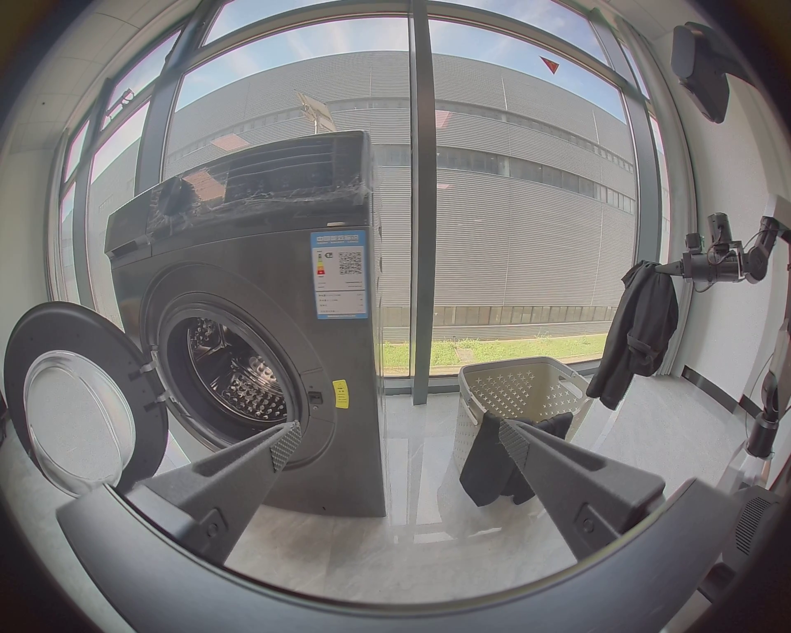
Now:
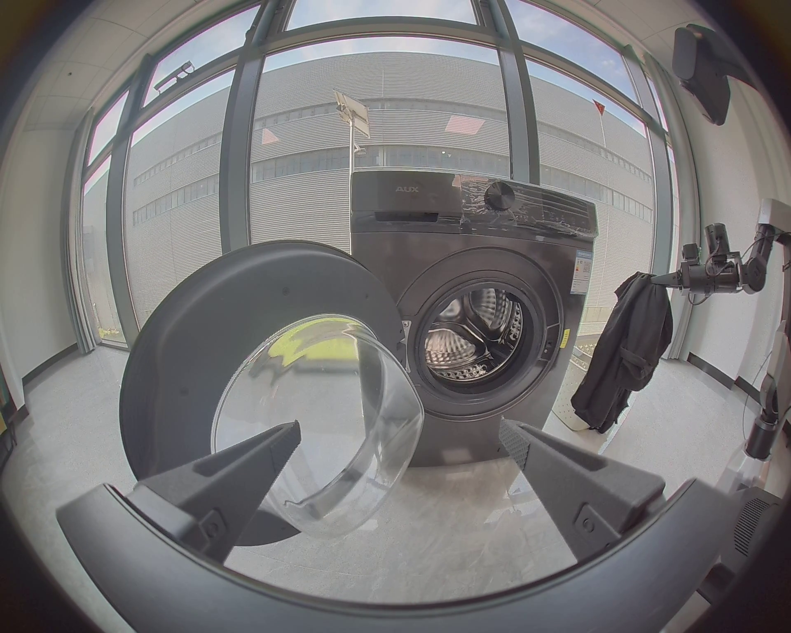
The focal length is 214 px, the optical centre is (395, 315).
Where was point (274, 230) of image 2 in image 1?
hidden
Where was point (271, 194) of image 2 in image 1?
hidden
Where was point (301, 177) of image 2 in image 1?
hidden
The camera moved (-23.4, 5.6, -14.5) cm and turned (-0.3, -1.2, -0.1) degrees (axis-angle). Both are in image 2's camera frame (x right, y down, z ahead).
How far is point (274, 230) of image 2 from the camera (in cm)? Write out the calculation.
Same point in image 1: hidden, so can't triangulate
Depth by eye: about 93.7 cm
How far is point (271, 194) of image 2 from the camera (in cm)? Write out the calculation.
Same point in image 1: hidden, so can't triangulate
Depth by eye: about 90.5 cm
